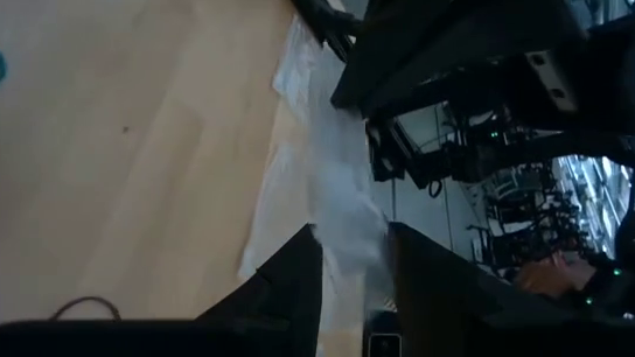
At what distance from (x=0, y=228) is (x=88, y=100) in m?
0.095

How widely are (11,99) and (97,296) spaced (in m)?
0.123

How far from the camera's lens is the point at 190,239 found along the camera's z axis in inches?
11.67

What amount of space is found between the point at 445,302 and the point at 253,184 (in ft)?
1.059

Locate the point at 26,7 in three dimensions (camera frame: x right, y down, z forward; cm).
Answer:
(-17.8, -10.4, 22.8)

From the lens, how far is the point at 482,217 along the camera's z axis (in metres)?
5.028

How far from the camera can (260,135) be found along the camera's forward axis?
1.337ft

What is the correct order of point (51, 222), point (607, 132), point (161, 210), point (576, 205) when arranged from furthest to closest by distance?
point (576, 205) → point (161, 210) → point (51, 222) → point (607, 132)

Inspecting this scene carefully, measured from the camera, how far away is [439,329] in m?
0.071

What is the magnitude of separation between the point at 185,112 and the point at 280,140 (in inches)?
5.44

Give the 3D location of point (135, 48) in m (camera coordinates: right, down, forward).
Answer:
(-0.141, -0.101, 0.292)

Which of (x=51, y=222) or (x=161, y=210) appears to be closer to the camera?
(x=51, y=222)

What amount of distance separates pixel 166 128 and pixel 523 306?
0.291 meters

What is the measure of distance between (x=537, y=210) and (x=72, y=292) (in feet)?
17.415

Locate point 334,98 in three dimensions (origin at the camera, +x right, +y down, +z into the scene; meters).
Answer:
(0.006, -0.029, 0.137)

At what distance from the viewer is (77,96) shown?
0.800 ft

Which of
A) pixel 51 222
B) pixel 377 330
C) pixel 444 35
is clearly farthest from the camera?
pixel 377 330

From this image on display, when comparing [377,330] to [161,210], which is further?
[377,330]

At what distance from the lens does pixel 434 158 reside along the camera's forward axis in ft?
2.876

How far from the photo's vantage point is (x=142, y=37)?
30.0 centimetres

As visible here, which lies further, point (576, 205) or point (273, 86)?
point (576, 205)

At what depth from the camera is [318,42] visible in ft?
1.956

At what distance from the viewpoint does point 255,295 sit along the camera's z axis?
0.213ft
